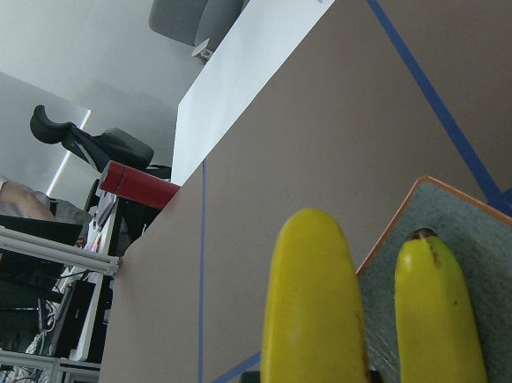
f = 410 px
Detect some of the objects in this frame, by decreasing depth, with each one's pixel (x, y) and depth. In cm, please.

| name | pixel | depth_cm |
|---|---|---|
| black electronic device | [42, 310] | 165.3 |
| black electronic device | [70, 317] | 146.2 |
| red cylinder | [127, 182] | 85.5 |

